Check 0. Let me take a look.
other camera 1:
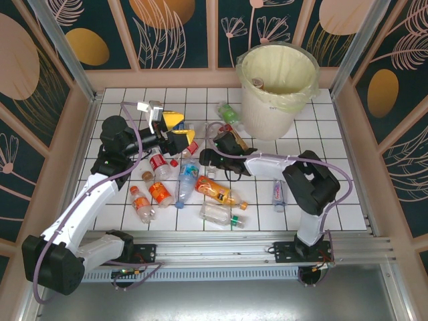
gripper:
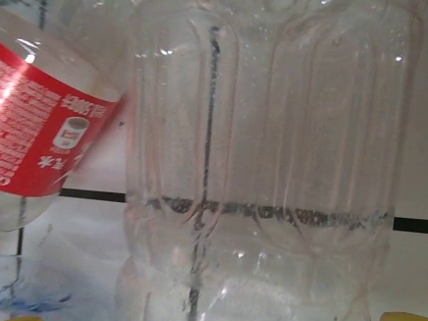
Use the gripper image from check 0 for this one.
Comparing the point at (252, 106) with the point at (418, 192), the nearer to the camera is the point at (418, 192).
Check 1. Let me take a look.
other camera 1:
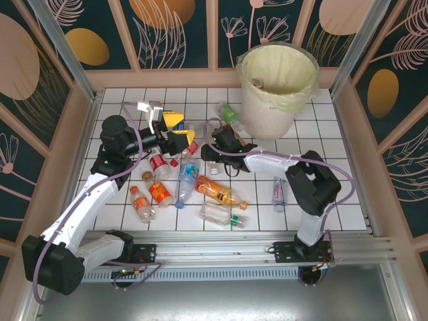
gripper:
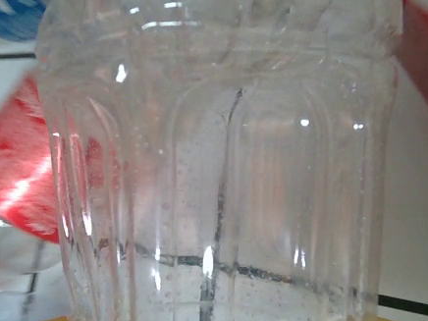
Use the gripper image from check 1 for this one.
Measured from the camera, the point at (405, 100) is 151 millimetres away.
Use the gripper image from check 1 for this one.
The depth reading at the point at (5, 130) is 140 millimetres.
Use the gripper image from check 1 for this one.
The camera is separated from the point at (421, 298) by 133 millimetres.
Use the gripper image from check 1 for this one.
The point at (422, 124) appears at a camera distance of 147 millimetres.
